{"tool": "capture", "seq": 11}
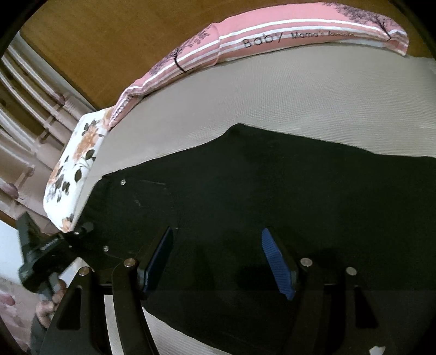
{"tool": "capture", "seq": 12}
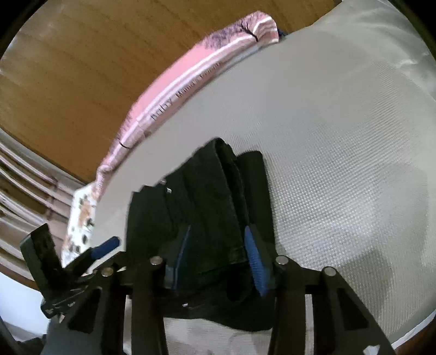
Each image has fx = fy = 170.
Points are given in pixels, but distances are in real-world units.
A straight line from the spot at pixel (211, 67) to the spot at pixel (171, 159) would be 11.3 inches long.
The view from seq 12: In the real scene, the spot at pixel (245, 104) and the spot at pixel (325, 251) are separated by 10.7 inches, point to point.
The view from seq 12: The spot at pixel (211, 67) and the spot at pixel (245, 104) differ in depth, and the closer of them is the spot at pixel (245, 104).
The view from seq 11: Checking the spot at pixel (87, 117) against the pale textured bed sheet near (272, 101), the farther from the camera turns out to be the spot at pixel (87, 117).
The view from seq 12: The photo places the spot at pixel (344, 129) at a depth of 5.8 inches.
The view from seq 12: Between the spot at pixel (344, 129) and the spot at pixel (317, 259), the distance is 5.9 inches.
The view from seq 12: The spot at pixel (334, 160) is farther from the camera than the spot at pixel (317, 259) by 1.0 inches.
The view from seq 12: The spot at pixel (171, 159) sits 14.7 inches from the camera.
